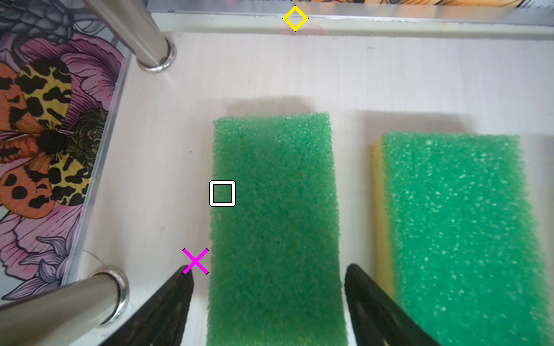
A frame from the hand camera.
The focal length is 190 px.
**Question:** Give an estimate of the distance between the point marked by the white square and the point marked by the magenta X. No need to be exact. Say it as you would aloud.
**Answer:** Five centimetres

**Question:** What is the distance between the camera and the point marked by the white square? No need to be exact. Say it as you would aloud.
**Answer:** Ten centimetres

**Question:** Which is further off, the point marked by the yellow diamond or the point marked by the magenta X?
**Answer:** The point marked by the yellow diamond

